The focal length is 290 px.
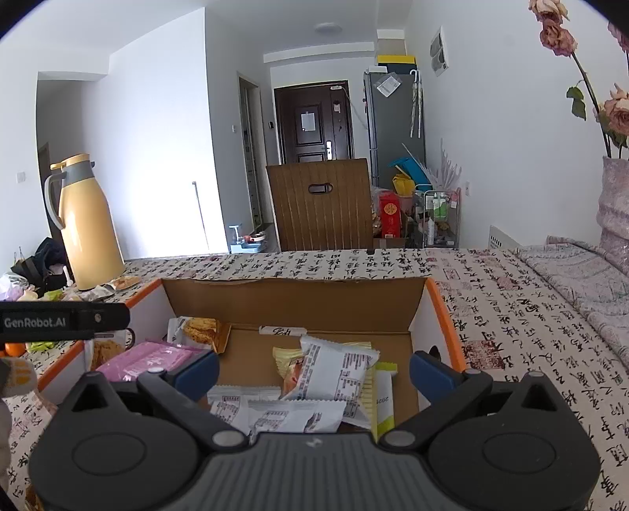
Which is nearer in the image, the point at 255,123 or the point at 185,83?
the point at 185,83

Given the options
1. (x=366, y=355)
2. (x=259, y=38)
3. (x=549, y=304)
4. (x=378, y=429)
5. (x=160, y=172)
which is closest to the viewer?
(x=378, y=429)

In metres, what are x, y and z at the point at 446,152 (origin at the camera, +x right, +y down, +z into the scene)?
(0.985, -1.000, 1.903)

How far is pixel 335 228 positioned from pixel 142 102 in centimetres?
270.9

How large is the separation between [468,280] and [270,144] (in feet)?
13.579

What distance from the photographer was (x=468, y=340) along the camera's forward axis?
289 mm

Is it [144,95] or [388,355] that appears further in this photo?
[144,95]

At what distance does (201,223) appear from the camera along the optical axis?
8.864 feet

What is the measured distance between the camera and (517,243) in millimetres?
1009

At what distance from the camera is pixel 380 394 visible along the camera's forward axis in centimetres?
20.9

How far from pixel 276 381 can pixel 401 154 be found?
2.861m

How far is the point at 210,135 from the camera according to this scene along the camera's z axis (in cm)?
232.1

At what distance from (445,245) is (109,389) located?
6.786 feet

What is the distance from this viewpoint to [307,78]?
12.288 ft

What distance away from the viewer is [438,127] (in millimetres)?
1989

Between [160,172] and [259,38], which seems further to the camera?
[259,38]

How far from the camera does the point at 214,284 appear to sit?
0.330 metres

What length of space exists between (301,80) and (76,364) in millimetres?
4833

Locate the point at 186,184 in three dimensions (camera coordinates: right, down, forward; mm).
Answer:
(-1255, -966, 2542)

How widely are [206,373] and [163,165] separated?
119.56 inches

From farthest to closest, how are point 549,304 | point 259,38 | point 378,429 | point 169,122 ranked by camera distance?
1. point 259,38
2. point 169,122
3. point 549,304
4. point 378,429

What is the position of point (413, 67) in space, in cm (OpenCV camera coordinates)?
(98.1, -218.8, 222.8)

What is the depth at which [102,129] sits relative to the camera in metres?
2.320
